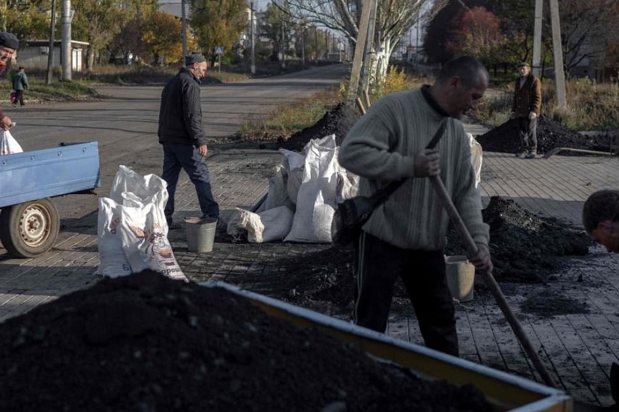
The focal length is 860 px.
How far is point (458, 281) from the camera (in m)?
6.609
